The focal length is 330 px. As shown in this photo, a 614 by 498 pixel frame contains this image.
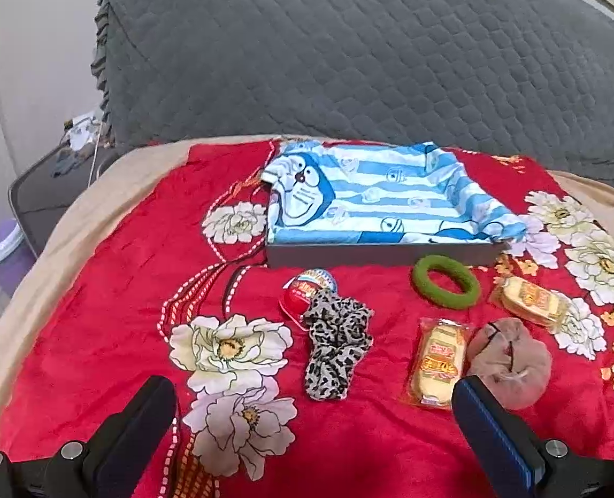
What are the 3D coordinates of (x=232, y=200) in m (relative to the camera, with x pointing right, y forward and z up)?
(-0.112, 0.486, 0.075)

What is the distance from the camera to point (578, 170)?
735 millimetres

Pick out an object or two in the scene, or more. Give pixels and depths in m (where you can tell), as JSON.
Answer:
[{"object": "grey tray", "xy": [378, 255], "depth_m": 0.383}, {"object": "purple bin", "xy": [4, 253]}, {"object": "grey quilted headboard", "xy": [376, 50], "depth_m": 0.657}, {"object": "leopard scrunchie", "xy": [336, 349], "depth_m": 0.262}, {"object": "side table", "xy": [50, 184], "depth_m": 0.752}, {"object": "brown mesh pouch", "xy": [509, 363]}]

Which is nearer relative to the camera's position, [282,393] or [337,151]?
[282,393]

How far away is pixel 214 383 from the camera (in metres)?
0.273

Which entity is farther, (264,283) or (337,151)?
(337,151)

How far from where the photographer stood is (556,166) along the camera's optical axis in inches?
29.20

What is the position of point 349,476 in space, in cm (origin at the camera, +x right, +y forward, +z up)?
(3.1, 20.2, -16.8)

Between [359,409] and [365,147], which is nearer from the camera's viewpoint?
[359,409]

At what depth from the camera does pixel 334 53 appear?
2.191 ft

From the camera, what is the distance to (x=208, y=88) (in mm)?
706

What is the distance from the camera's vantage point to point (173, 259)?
15.43 inches

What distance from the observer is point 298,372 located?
0.288 metres

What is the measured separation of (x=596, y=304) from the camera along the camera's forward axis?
0.312m

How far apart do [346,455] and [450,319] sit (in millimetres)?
182

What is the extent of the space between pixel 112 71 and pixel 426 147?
0.789 m

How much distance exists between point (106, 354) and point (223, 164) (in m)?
0.422

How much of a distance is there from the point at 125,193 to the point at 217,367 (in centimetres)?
40.5
